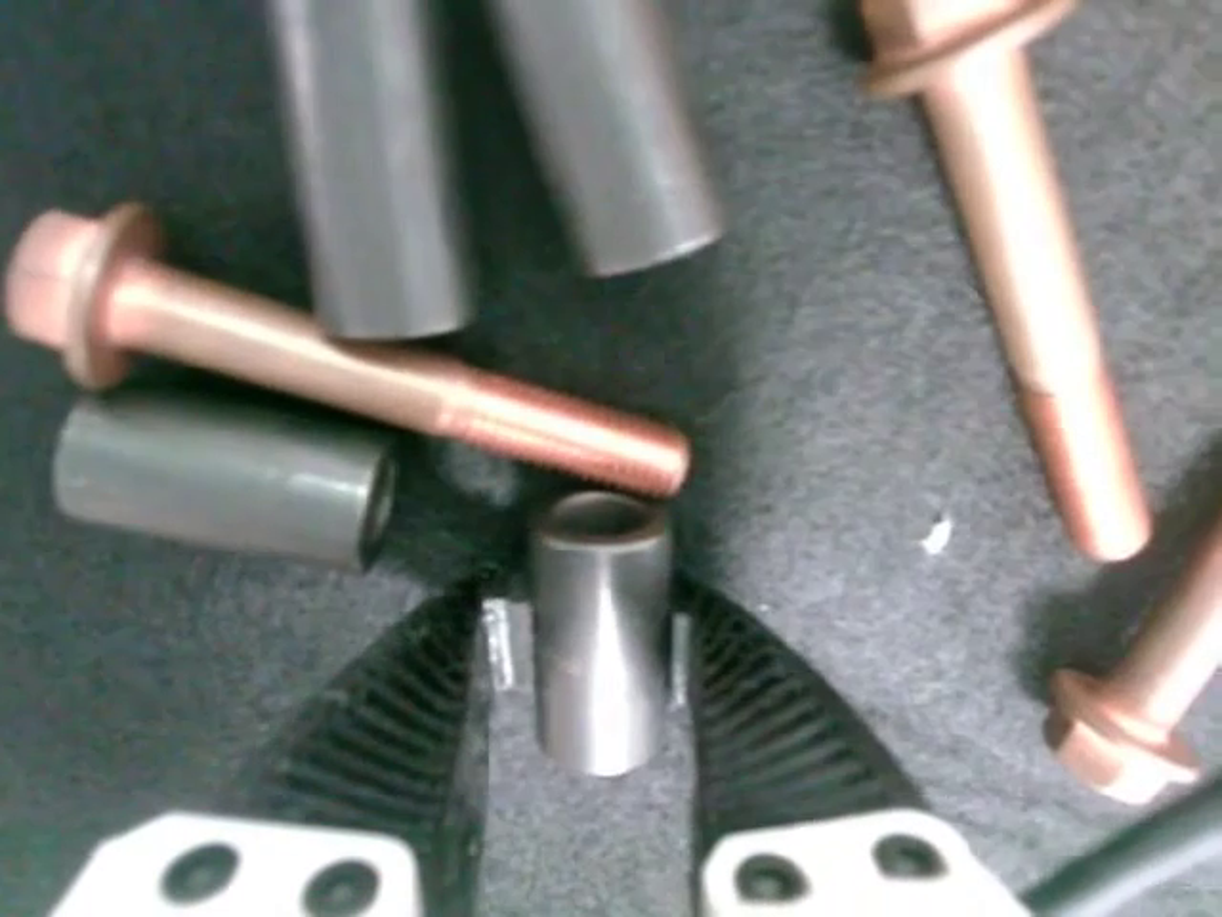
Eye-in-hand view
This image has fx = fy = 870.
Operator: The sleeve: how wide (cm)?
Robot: 1.9 cm
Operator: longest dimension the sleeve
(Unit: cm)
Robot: 4.0 cm
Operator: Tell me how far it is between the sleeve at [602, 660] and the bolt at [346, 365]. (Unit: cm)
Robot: 5.3 cm
